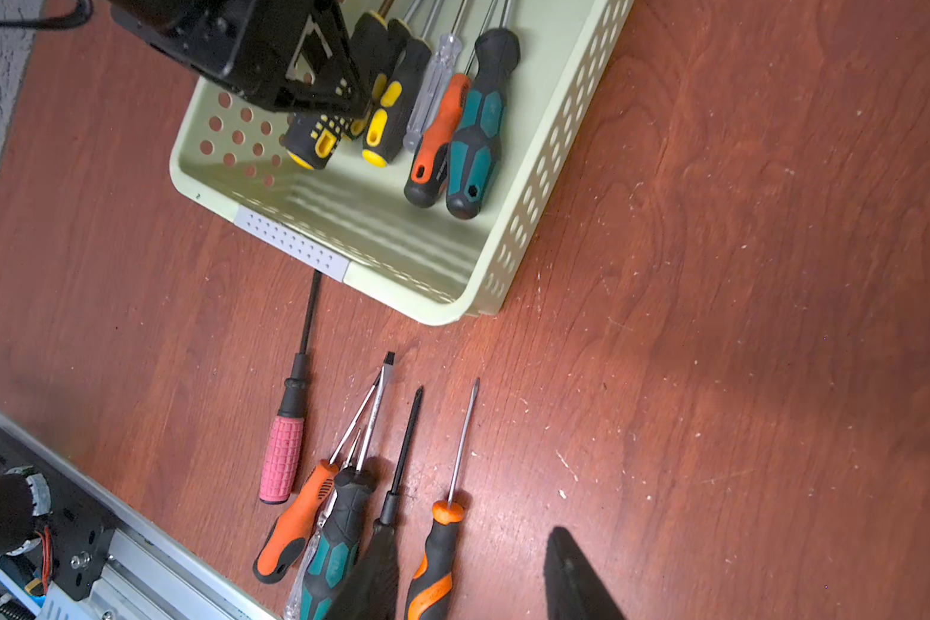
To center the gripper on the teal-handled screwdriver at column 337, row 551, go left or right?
Left.
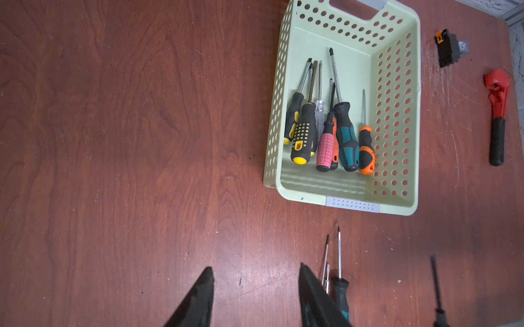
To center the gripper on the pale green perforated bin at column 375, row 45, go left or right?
Right.
